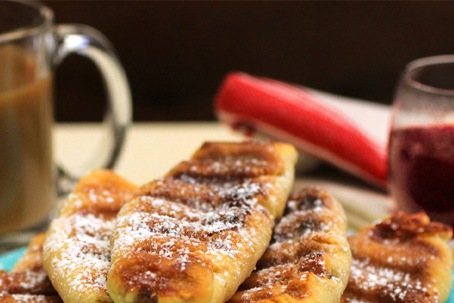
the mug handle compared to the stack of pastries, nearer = the stack of pastries
